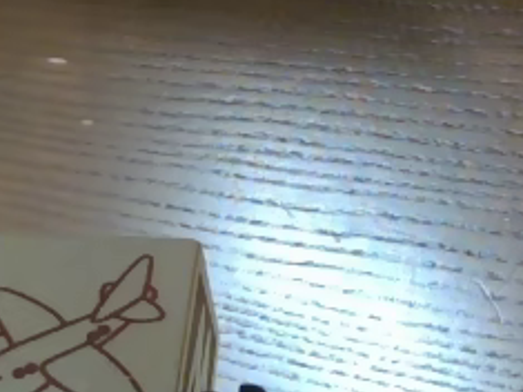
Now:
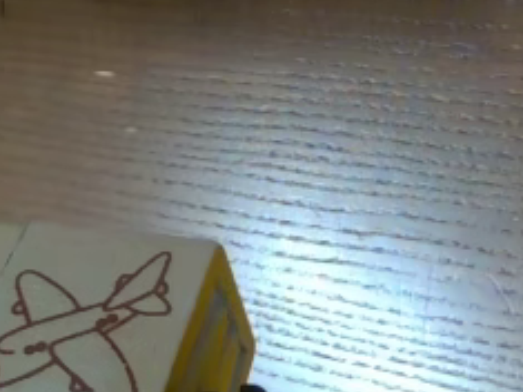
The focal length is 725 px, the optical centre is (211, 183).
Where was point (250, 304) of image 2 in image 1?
[220, 308]
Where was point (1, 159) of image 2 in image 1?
out of view
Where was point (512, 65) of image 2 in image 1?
[504, 52]
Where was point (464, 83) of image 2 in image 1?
[450, 71]
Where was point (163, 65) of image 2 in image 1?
[120, 52]
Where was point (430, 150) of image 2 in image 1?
[413, 145]
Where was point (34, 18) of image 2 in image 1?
out of view
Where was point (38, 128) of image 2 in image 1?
out of view
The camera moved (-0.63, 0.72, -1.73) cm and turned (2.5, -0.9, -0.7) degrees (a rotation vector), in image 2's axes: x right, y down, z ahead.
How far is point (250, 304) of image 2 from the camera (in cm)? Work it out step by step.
In image 1: (220, 308)
Lens distortion: small
Without the rotation = (220, 308) rotated by (-2.5, 0.9, 0.7) degrees = (230, 341)
Parallax in y = 341 - 304 = 37 px
Pixels from centre = 341 - 183 = 158 px
Depth = (focal length × move down - pixels from centre × move ahead) / parallax = (725 × 0.72 - 158 × (-1.73)) / 37 = (522 - (-273.34)) / 37 = 795.34 / 37 = 21.5 cm
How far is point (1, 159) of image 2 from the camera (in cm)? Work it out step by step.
In image 1: out of view, so can't triangulate
Depth by eye ≈ 22.9 cm
